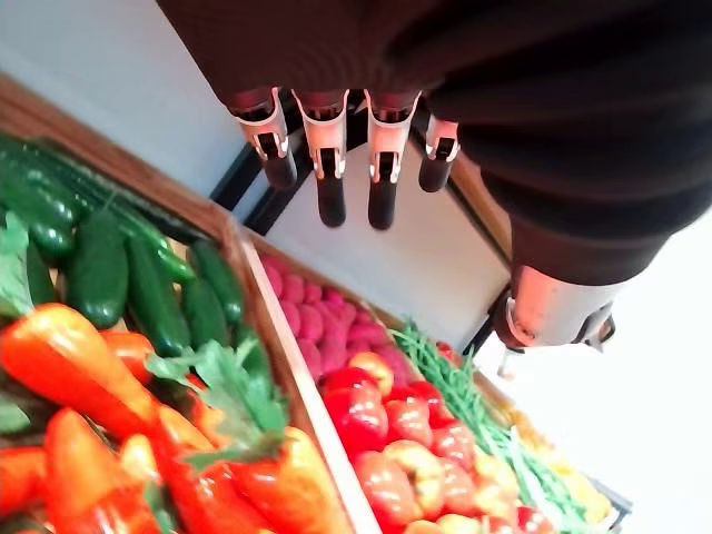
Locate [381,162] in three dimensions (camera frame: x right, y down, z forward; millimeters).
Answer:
(7, -57, 170)

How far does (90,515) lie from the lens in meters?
0.100

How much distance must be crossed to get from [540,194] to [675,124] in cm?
3.7

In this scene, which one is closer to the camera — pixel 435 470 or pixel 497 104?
pixel 497 104

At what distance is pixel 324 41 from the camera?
63 millimetres

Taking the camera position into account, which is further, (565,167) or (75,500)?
(75,500)

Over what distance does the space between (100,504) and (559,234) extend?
0.163 metres

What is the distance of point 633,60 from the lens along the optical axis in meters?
0.045

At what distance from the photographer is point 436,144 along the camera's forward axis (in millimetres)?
181

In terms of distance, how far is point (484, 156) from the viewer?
8.5cm

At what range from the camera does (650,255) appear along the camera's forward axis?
0.357 feet

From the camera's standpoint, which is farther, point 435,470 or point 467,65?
point 435,470

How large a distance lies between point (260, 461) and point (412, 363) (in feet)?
1.520

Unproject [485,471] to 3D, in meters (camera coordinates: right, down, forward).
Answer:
(0.133, 0.219, 0.377)

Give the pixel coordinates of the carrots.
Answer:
(67,366)

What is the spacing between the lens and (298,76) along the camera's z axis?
73mm

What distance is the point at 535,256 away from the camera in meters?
0.129

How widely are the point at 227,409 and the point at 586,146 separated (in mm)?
161
